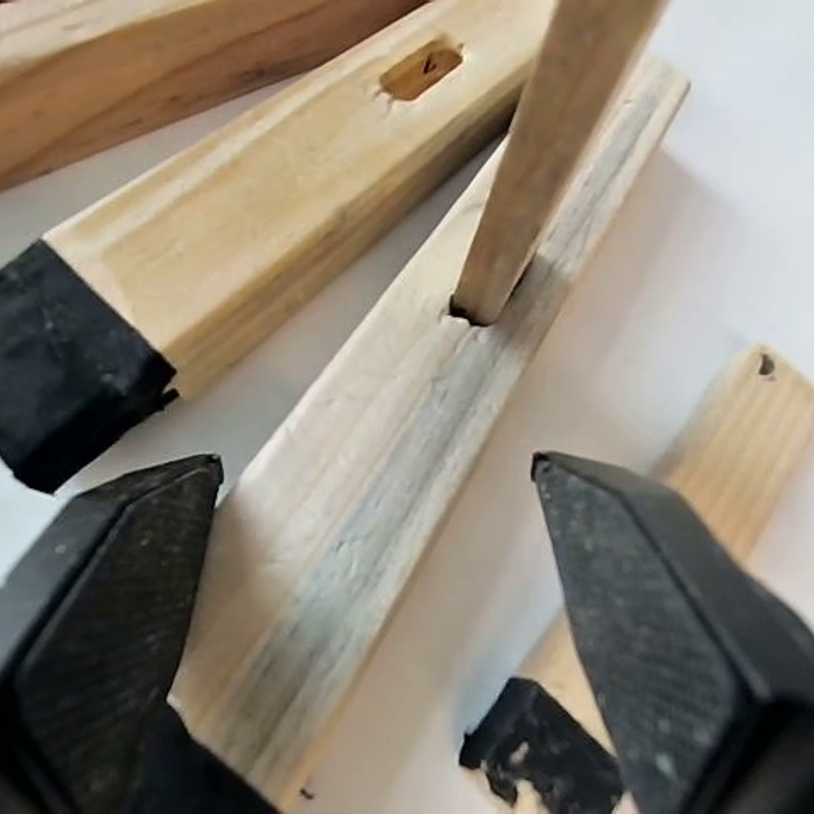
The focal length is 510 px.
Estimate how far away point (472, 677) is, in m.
0.103
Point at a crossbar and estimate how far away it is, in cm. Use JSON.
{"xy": [557, 117], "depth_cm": 6.6}
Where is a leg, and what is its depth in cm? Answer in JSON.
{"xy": [390, 416], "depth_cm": 10.3}
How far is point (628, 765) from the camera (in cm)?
6.7
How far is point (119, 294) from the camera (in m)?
0.096
